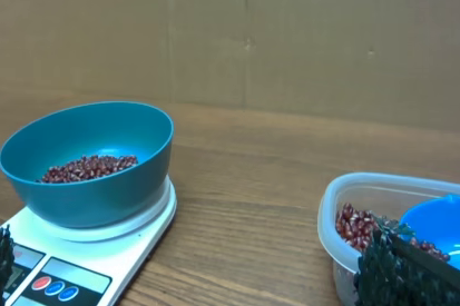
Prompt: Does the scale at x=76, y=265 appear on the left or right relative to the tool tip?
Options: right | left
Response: left

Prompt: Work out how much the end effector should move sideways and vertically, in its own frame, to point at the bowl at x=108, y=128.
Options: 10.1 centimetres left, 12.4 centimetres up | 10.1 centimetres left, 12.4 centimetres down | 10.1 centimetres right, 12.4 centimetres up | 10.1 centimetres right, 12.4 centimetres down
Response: 10.1 centimetres left, 12.4 centimetres down

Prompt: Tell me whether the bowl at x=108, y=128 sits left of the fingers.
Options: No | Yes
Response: Yes

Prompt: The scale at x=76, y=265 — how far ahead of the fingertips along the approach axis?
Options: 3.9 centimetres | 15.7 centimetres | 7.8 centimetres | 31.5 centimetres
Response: 15.7 centimetres

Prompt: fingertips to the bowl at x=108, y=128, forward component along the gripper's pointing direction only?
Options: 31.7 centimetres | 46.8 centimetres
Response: 31.7 centimetres

